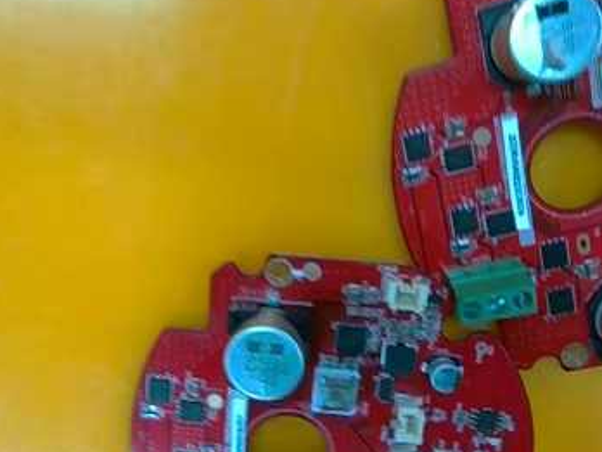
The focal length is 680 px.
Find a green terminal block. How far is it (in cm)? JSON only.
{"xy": [509, 286], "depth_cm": 13.8}
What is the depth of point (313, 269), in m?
0.146
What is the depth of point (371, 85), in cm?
14.1
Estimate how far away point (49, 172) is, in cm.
14.5
